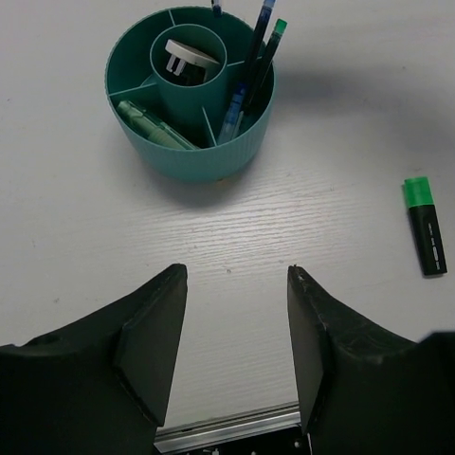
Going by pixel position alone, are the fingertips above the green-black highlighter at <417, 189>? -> no
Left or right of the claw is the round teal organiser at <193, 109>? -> left
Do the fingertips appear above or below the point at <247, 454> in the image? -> above
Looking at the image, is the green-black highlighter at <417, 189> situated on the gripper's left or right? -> right
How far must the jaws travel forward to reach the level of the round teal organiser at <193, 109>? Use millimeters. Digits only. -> 199
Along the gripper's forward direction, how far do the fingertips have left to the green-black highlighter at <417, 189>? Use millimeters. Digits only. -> 204
